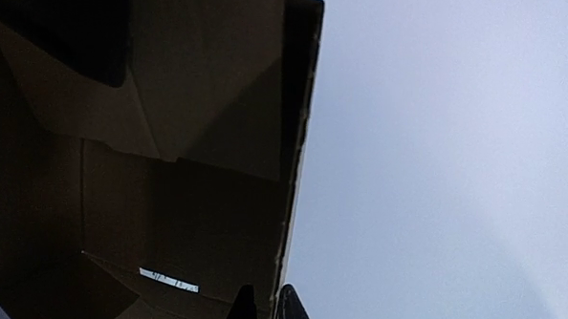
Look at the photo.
If the gripper moves 2 centimeters in the direction it points, is it still short of the plain brown cardboard paper box at [54, 206], or not?

yes

State the lateral offset of the plain brown cardboard paper box at [54, 206] with respect to the gripper tips. Give it in centimeters. A rough figure will do. Tell me briefly.

Something like 9 centimeters to the left.

